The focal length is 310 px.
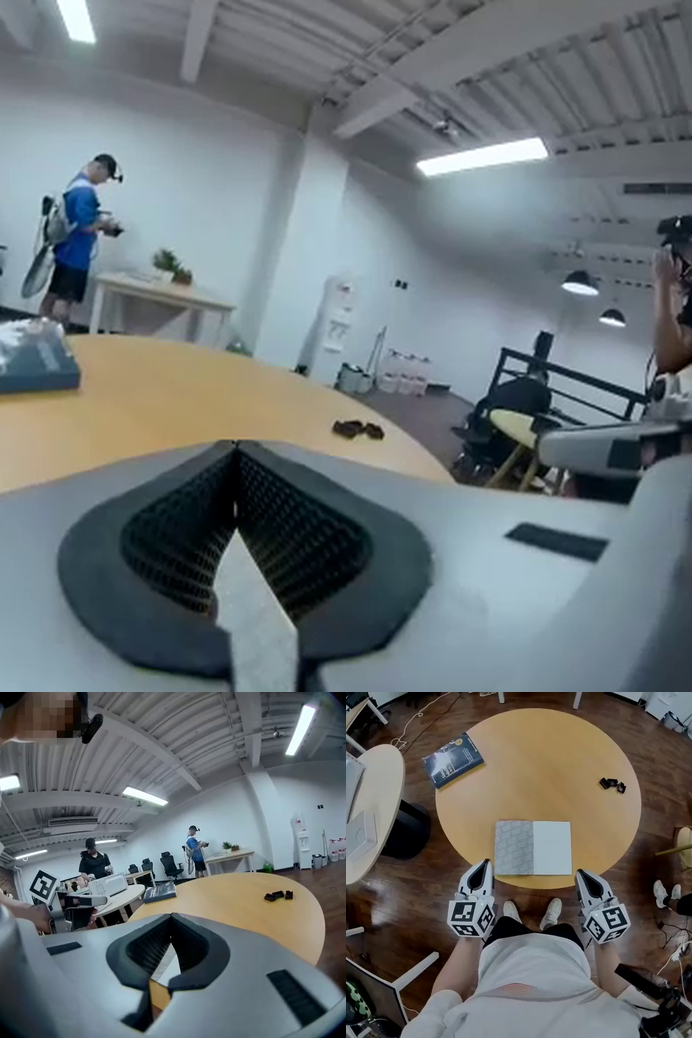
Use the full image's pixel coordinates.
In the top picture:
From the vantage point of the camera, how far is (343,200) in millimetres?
3334

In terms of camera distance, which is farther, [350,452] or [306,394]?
[306,394]

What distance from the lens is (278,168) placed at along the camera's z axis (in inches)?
109.81

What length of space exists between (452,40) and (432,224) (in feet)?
8.799

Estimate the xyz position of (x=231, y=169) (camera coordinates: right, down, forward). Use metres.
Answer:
(-1.039, -1.733, 2.532)

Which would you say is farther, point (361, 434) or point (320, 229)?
point (320, 229)

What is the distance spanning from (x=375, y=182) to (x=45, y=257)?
11.580 ft

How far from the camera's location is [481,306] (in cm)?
514.7

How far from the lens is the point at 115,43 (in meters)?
1.412

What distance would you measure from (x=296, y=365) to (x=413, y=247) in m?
2.198

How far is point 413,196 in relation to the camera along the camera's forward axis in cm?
384.6

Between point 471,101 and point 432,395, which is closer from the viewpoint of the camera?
point 471,101

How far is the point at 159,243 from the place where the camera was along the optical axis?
2385mm

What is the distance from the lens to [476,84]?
2.064 metres

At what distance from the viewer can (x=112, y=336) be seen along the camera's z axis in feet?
2.359

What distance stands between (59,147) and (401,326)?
451.4 cm

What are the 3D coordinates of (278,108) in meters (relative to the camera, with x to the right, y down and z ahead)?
(-0.535, -2.411, 2.527)

